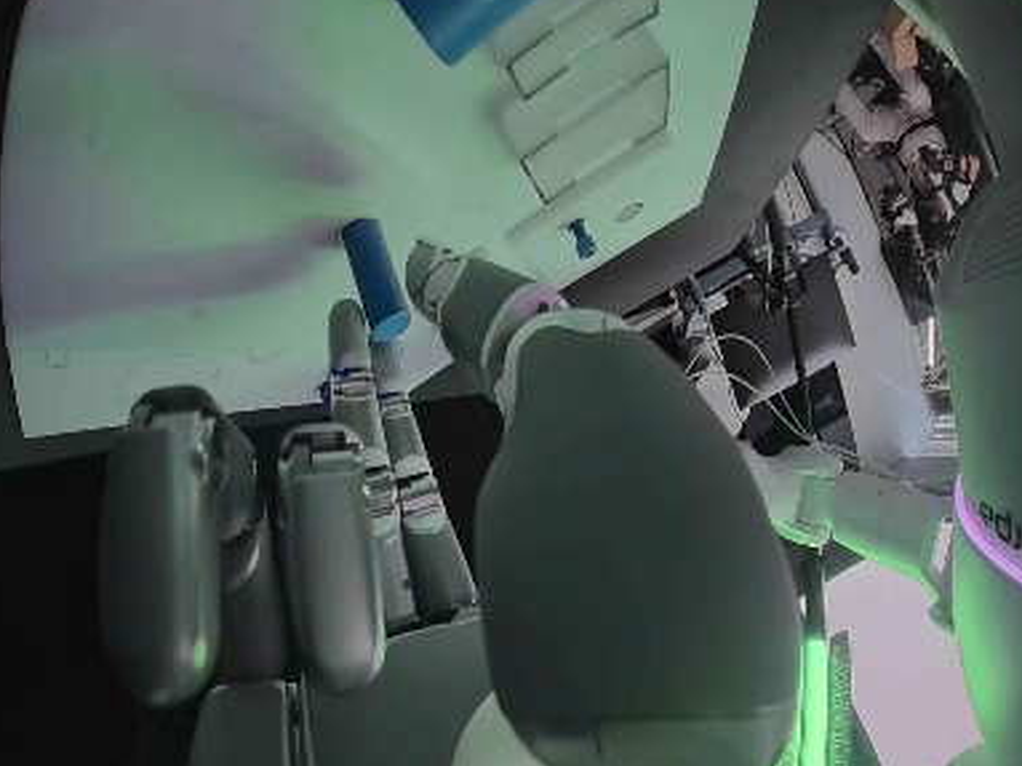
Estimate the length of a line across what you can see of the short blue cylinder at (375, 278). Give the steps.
Real size ≈ 4.1 cm
Edge pixels: (357, 223), (395, 337)
Size in pixels = √((395 − 357)² + (337 − 223)²) = 120 px
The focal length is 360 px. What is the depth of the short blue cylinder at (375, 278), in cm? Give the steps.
Distance from the camera = focal length × real size / size in pixels = 360 × 4.1 / 120 = 12.3 cm
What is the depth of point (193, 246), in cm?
10.3
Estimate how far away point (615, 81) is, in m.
0.106
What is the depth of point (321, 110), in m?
0.090
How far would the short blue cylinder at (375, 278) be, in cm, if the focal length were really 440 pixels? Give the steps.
Distance from the camera = focal length × real size / size in pixels = 440 × 4.1 / 120 = 15.0 cm
